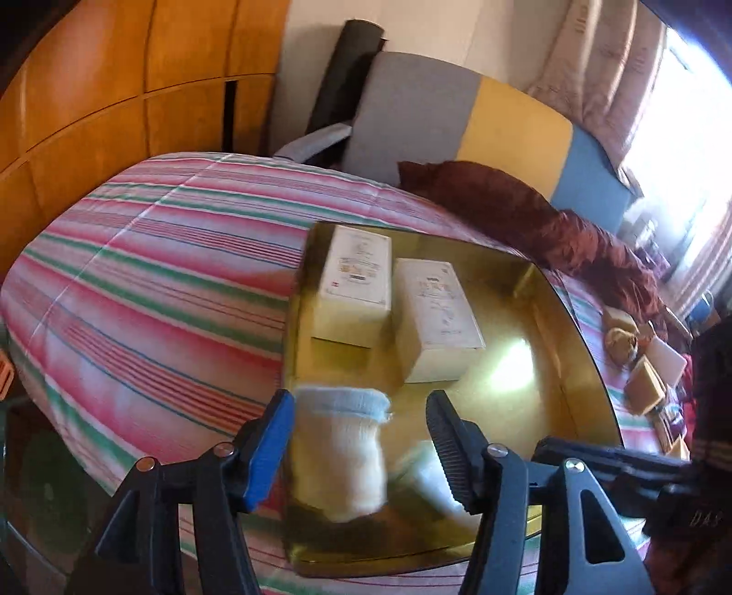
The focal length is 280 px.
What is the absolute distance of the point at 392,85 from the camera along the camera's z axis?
2.319 feet

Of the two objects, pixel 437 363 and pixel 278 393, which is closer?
pixel 278 393

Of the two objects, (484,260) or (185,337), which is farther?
(484,260)

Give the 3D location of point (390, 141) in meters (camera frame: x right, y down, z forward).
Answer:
(0.104, -0.610, 0.822)

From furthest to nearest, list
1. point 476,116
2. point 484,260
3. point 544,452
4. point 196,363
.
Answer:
point 476,116 > point 484,260 > point 196,363 > point 544,452

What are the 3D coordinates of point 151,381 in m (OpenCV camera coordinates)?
(-0.163, 0.048, 0.173)

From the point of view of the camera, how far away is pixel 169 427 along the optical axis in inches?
6.14

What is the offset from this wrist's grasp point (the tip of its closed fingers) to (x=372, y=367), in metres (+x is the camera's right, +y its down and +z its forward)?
(0.011, 0.003, 0.092)

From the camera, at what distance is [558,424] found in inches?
8.40

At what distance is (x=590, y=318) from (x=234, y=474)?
20.25 inches

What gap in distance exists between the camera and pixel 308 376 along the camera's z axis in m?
0.21

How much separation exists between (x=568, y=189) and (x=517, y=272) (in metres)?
0.81

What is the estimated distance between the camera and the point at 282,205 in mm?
359

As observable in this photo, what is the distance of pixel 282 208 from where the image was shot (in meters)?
0.35

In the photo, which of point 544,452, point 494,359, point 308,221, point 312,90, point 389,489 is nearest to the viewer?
point 544,452

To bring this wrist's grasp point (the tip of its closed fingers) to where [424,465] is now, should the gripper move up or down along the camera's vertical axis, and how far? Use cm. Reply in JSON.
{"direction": "down", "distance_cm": 6.9}

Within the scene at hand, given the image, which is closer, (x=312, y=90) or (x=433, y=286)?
(x=433, y=286)

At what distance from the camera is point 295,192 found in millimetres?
389

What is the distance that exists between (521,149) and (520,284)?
2.459ft

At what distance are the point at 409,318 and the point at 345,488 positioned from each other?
12.7cm

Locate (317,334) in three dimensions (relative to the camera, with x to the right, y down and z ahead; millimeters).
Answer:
(-34, 12, 224)

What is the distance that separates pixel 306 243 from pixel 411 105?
0.85 metres

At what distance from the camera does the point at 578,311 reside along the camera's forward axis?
35.6cm

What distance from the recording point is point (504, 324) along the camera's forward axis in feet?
0.95

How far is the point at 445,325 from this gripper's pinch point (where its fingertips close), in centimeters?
9.6

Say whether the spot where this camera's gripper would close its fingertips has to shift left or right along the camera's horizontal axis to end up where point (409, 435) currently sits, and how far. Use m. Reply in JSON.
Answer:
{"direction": "right", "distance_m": 0.037}

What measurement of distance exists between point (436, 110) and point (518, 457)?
3.308ft
